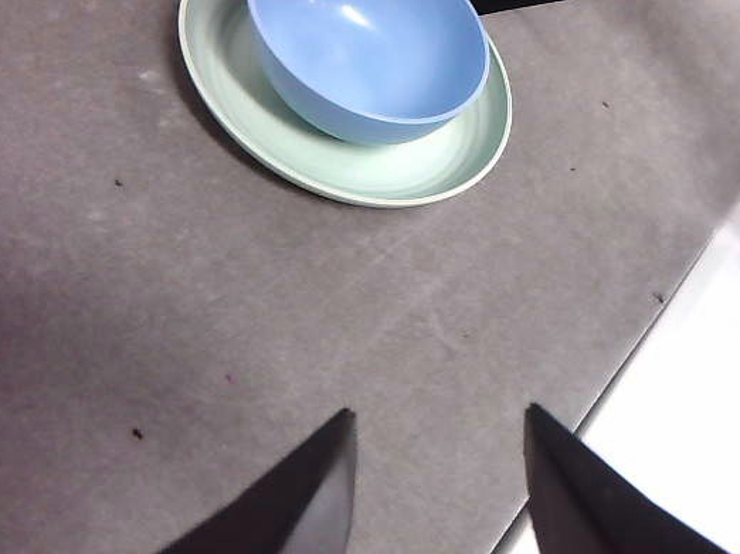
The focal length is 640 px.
### what's the in-plane offset to the bowl at column 363, row 31 from the tool tip's line
[mm] Digits only. Use signs: + is right and up.
(-51, 70)

### how far in front of the tool tip is the bowl at column 363, row 31, along the approach
[mm] Digits only.
333

